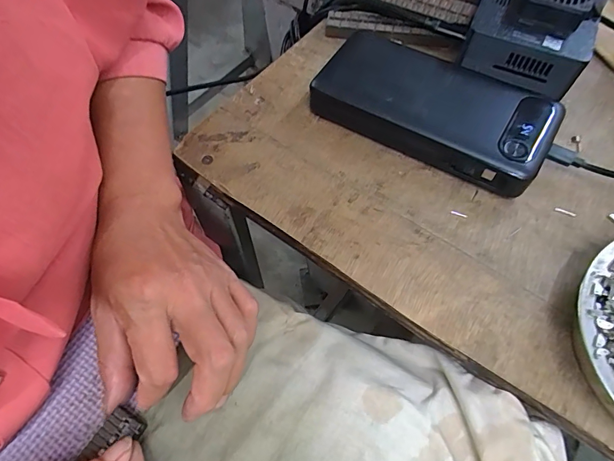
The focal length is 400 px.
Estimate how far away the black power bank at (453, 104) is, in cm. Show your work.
Endpoints: (325, 63), (545, 159)
Physical size: about 16.2 cm
Size in pixels = sqrt((545 - 325)^2 + (159 - 63)^2) = 240 px
Distance = focal length * physical size / size in pixels = 400 * 16.2 / 240 = 27.0 cm
